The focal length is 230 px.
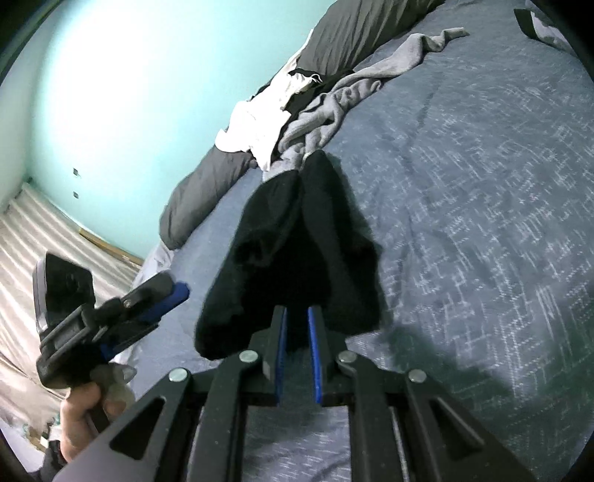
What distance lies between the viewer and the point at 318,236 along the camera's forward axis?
199 millimetres

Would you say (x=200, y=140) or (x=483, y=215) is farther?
(x=200, y=140)

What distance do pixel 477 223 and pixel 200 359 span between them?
43.7cm

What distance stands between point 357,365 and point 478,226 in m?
0.13

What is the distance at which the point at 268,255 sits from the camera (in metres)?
0.18

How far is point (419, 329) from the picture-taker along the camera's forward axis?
128 millimetres

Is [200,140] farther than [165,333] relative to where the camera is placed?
Yes

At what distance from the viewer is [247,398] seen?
0.215 ft

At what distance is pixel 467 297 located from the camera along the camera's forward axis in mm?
108

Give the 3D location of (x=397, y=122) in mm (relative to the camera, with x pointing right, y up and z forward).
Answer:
(134, 176, 244)

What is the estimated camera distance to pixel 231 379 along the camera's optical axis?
6.7 centimetres

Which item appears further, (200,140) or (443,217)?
(200,140)

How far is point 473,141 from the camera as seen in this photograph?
0.14m

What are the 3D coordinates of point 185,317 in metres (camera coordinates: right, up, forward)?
(-0.292, -0.167, 0.534)

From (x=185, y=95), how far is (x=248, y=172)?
0.64 meters

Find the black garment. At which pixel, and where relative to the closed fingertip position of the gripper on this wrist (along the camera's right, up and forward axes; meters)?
[297,244], offset (0.000, 0.045, 0.071)

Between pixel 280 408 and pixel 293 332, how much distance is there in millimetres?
81

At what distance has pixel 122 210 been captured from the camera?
1390 millimetres
